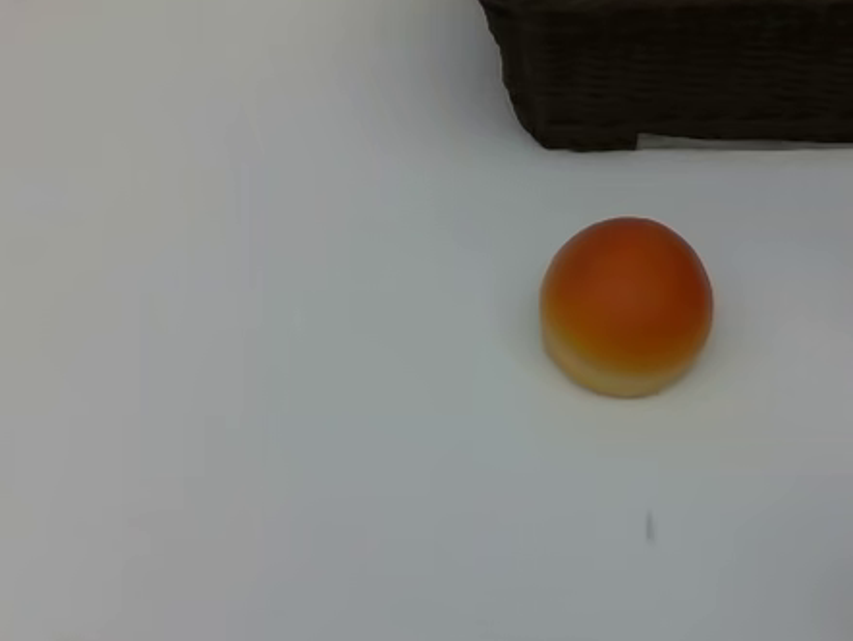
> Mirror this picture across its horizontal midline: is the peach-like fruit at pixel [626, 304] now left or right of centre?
right
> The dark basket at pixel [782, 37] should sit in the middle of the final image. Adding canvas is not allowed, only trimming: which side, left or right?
left
